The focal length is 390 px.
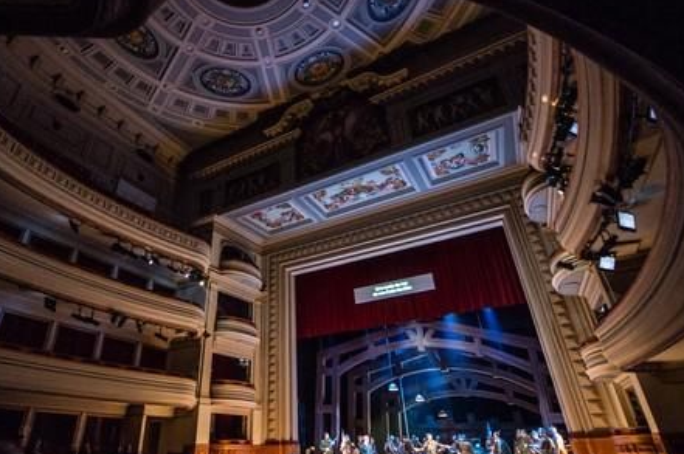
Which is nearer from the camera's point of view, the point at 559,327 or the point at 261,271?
the point at 559,327

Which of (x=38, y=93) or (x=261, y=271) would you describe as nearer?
(x=38, y=93)

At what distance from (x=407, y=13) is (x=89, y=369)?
12.9 meters

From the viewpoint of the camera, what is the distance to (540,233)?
36.2 feet

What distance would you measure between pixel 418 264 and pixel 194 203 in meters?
8.34

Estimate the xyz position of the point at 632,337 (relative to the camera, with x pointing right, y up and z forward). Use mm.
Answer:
(4026, -1549, 6229)

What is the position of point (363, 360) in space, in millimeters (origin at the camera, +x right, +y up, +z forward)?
(684, -4963, 14962)

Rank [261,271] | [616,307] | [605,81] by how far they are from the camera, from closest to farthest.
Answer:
[605,81] < [616,307] < [261,271]

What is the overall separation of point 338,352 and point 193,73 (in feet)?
37.3

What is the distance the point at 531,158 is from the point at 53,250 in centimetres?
1220

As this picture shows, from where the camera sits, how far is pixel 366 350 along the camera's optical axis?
1508 centimetres

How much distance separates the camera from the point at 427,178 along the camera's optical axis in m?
12.3

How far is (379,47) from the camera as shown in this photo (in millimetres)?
12639

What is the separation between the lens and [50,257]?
8414mm

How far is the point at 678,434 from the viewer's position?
7.37 metres

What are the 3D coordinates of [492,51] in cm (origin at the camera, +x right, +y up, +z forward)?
(395, 475, 1112)

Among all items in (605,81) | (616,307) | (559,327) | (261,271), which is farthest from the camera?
(261,271)

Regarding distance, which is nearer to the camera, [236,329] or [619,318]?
[619,318]

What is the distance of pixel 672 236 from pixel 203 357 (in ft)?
36.9

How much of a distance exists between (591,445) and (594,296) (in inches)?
133

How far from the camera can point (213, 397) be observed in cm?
1142

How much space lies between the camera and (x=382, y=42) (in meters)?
12.5

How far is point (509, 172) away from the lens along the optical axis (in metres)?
12.1
